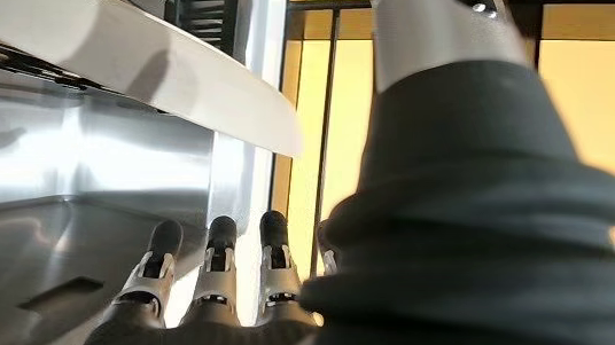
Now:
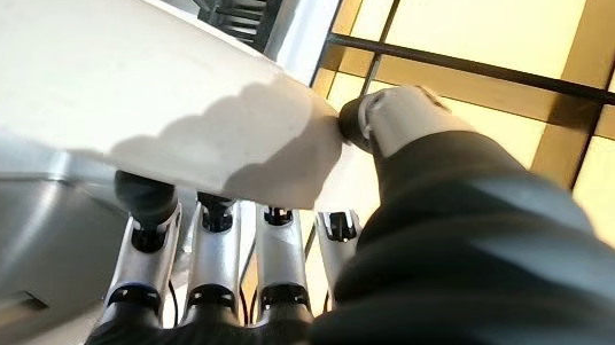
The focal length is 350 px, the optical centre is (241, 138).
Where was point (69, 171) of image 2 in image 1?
[76, 191]
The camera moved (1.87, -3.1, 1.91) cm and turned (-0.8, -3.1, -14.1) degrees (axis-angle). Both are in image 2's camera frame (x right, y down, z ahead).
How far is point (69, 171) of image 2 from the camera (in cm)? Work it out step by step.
In image 1: (76, 191)
Lens distortion: small
With the camera's turn undone = (76, 191) rotated by (0.8, 3.1, 14.1) degrees = (92, 146)
Parallax in y = 146 - 171 = -25 px
Pixels from centre = 146 - 138 = 8 px
Depth = (focal length * move down - pixels from centre * move ahead) / parallax = (350 * (-3.1) - 8 * 1.91) / (-25) = (-1085 - 15.28) / (-25) = -1100.28 / (-25) = 44.0 cm
